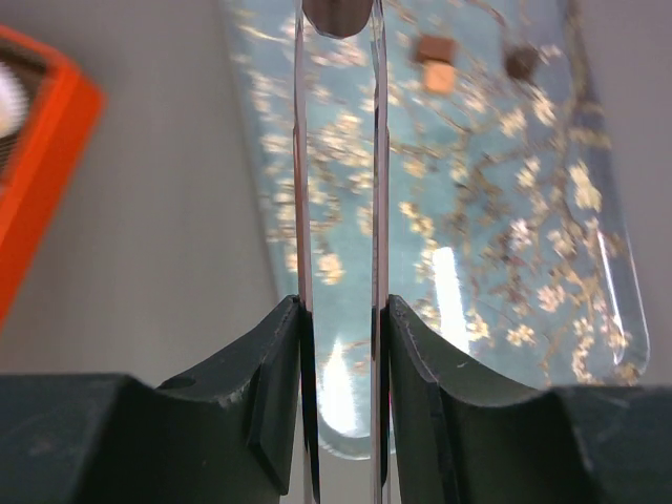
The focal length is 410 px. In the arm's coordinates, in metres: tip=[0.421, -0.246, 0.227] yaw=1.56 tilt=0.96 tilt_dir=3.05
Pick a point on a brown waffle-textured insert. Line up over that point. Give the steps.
Brown waffle-textured insert: pixel (28, 65)
Spot straight below the gripper: (319, 295)
Error right in the image: about -0.223 m
Error up in the image: about 0.176 m
Image right, in the arm's axes = (cos(yaw), sin(yaw)) = (cos(1.56), sin(1.56)) = (0.011, 1.000)
Image up, in the arm's axes = (-sin(yaw), cos(yaw)) = (-1.000, 0.011)
Move = error right * image right + error up * image up = -0.223 * (0.011, 1.000) + 0.176 * (-1.000, 0.011) = (-0.178, -0.221) m
Goal = tip + move = (0.421, -0.246) + (-0.178, -0.221) = (0.243, -0.467) m
Distance to move = sqrt((-0.178)^2 + (-0.221)^2) = 0.284 m
Lined up already (within 0.02 m)? 0.284 >= 0.02, so no
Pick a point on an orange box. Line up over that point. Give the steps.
Orange box: pixel (38, 156)
Spot straight below the gripper: (319, 295)
Error right in the image: about -0.205 m
Error up in the image: about 0.102 m
Image right, in the arm's axes = (cos(yaw), sin(yaw)) = (cos(1.56), sin(1.56)) = (0.011, 1.000)
Image up, in the arm's axes = (-sin(yaw), cos(yaw)) = (-1.000, 0.011)
Move = error right * image right + error up * image up = -0.205 * (0.011, 1.000) + 0.102 * (-1.000, 0.011) = (-0.104, -0.204) m
Goal = tip + move = (0.421, -0.246) + (-0.104, -0.204) = (0.317, -0.450) m
Distance to move = sqrt((-0.104)^2 + (-0.204)^2) = 0.229 m
Lined up already (within 0.02 m)? 0.229 >= 0.02, so no
